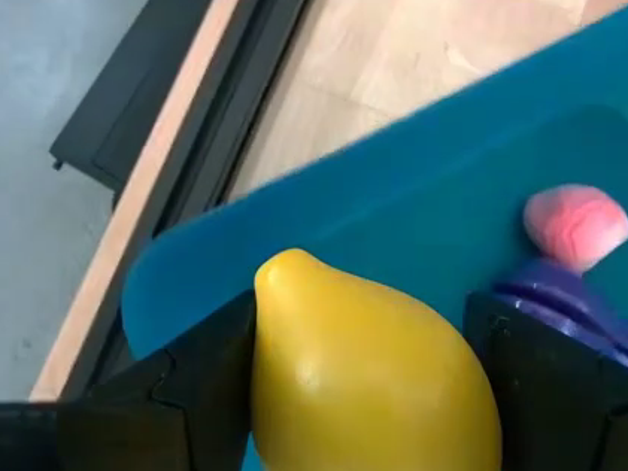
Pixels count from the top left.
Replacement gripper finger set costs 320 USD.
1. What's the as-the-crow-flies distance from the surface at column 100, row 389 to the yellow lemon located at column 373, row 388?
roughly 1.4 in
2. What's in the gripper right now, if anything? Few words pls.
a yellow, fruit-like object
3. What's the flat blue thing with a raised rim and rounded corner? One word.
Tray
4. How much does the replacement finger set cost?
The replacement gripper finger set costs 320 USD.
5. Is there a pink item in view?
Yes, there's a small pink item on the right.
